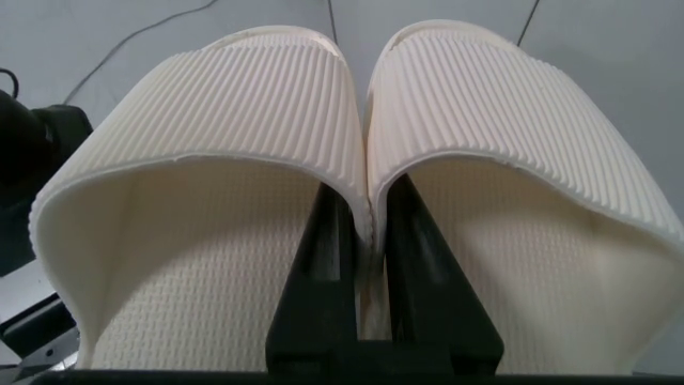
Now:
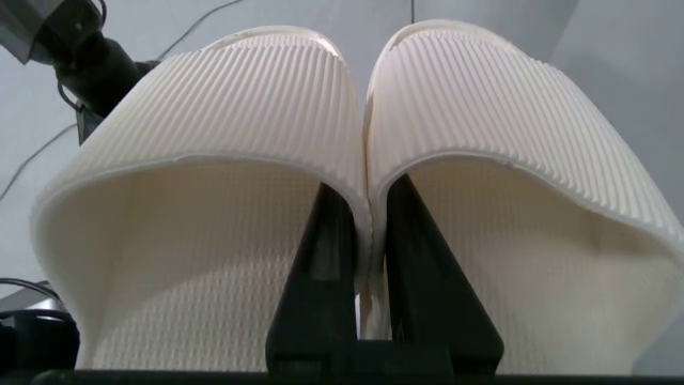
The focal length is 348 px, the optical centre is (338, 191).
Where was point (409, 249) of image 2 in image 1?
on the gripper
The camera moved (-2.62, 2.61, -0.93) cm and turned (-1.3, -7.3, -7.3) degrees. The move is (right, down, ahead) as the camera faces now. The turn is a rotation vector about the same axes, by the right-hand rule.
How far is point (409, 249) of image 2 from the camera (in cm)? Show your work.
Same point in image 1: it moves with the camera, so can't triangulate
Depth by eye ≈ 8.1 cm
